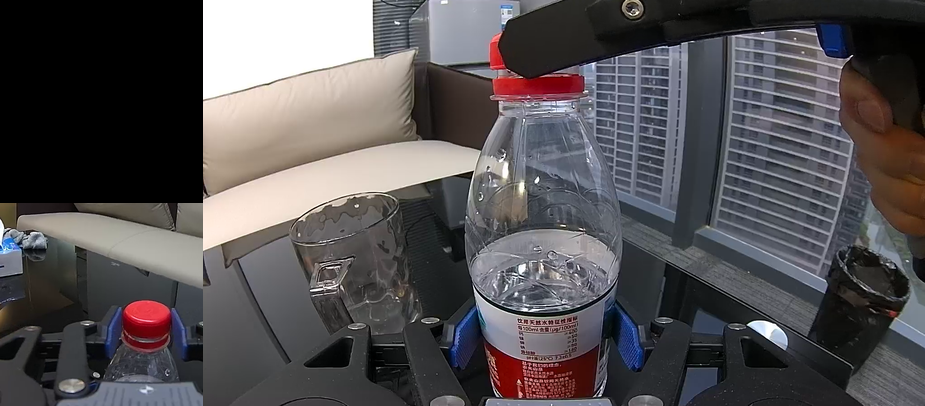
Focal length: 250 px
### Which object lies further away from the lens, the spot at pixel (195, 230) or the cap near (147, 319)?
the spot at pixel (195, 230)

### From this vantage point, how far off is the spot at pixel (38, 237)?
35 inches

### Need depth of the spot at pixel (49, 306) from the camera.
21 inches

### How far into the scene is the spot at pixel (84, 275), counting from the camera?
27 inches

